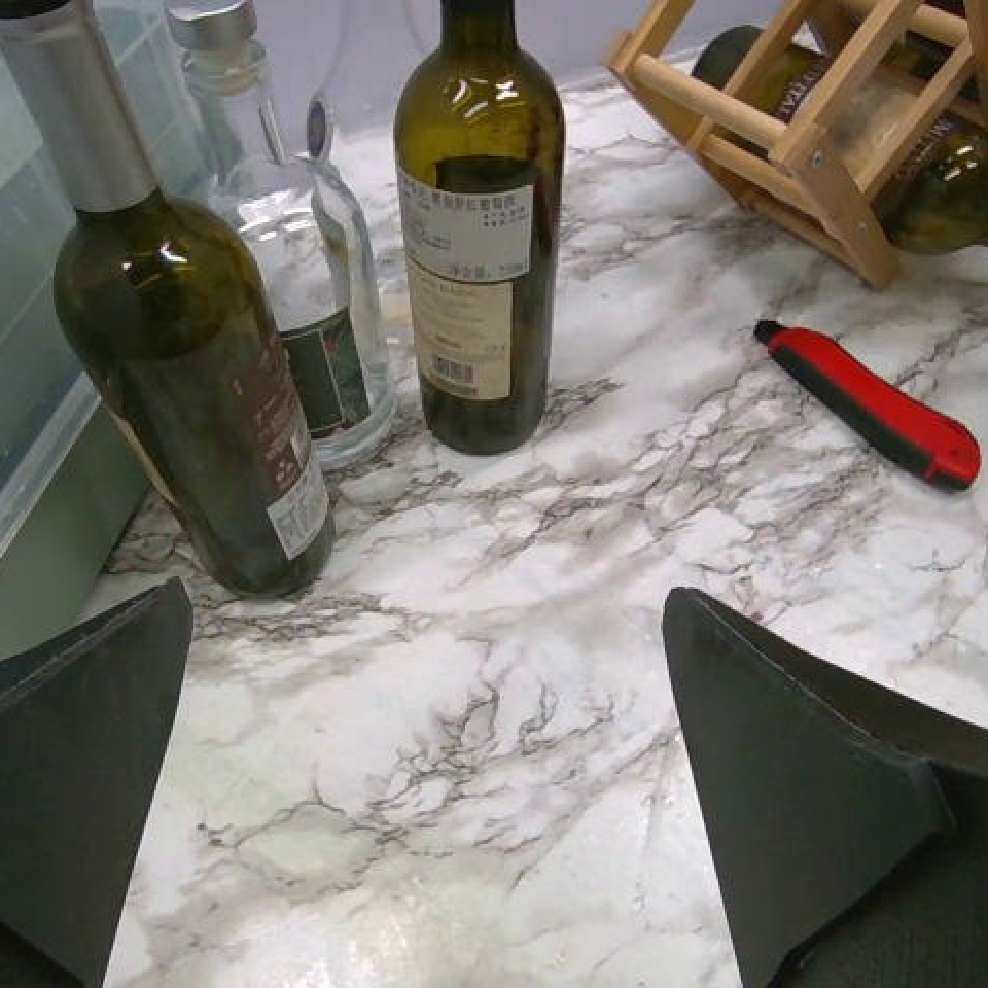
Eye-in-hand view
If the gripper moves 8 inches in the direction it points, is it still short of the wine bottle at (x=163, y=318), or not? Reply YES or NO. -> NO
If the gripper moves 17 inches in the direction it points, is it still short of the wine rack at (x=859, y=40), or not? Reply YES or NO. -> NO
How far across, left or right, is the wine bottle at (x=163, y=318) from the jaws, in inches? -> 3.7 inches to the left
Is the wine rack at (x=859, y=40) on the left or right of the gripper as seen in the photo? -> right
